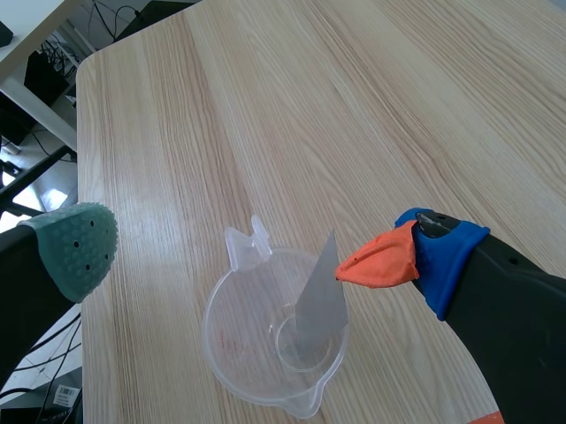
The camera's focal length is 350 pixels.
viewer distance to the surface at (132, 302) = 34.3 centimetres
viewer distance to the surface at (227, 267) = 33.7 centimetres
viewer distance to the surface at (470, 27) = 40.7 centimetres
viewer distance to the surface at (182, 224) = 37.2 centimetres
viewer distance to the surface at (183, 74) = 48.9 centimetres
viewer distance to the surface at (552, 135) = 32.1 centimetres
